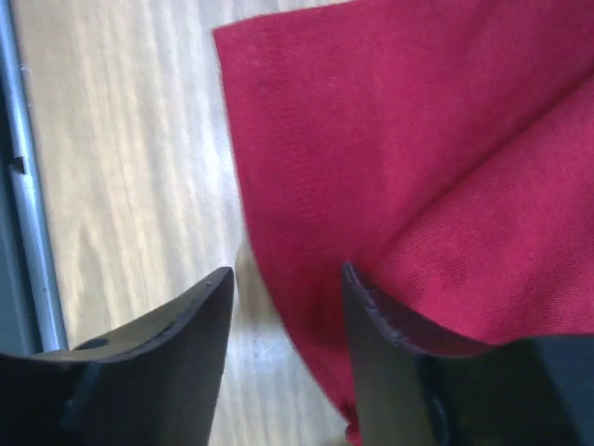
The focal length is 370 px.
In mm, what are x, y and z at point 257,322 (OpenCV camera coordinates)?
(-18, 43, 161)

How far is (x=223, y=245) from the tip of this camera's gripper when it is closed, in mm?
31

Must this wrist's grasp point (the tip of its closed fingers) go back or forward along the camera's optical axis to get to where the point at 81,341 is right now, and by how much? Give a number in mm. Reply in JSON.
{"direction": "forward", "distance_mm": 24}

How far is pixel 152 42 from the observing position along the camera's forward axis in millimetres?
152

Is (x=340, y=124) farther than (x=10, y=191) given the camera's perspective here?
No

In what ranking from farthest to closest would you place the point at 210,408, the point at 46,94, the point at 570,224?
the point at 46,94
the point at 570,224
the point at 210,408

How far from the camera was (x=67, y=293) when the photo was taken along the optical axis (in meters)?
0.17

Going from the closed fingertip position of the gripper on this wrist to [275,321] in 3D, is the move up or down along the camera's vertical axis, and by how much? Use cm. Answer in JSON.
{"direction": "down", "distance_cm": 2.3}

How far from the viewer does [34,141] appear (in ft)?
0.54

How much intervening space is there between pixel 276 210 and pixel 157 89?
7.2 centimetres

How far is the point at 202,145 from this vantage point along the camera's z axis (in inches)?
6.10

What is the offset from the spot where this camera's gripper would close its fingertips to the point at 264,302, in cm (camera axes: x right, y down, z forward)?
(-0.9, 1.4, 1.0)

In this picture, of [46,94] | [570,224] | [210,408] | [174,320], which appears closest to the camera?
[174,320]

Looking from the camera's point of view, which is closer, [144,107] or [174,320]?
[174,320]

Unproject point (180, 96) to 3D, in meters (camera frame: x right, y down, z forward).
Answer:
(-0.050, -0.054, 0.154)

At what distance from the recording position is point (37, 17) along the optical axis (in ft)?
0.52

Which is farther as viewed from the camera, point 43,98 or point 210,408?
point 43,98

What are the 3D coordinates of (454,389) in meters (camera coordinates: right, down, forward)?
(0.021, 0.022, 0.049)

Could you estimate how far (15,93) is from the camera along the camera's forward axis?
0.16 m

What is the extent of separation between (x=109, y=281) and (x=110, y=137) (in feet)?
0.21

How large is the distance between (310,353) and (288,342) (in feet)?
0.04

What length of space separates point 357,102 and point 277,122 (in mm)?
33

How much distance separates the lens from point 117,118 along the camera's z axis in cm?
15.8

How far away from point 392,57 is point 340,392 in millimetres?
139

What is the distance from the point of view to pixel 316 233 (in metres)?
0.15

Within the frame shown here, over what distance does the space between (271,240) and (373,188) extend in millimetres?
47

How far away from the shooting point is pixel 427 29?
13.8cm
